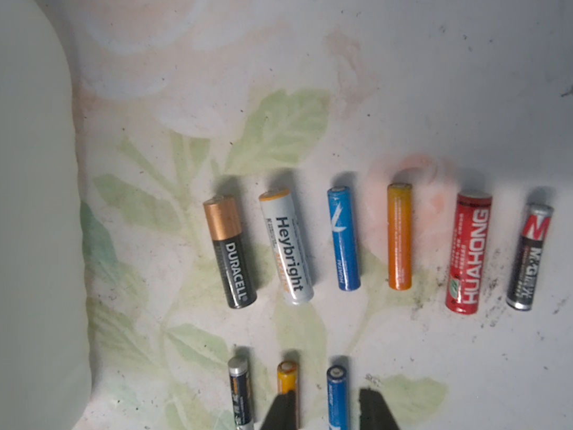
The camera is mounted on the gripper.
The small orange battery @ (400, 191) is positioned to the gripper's right.
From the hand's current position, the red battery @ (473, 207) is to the right.
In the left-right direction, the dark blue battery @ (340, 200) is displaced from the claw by 0.9 cm right.
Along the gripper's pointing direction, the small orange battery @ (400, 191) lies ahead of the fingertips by 6.9 cm.
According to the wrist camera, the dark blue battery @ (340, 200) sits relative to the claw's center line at 2.2 cm up.
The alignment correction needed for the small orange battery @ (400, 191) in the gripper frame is 3.3 cm right and 2.6 cm up.
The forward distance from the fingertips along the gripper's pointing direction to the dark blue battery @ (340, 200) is 7.1 cm.
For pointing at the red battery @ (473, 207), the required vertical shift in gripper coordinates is up.
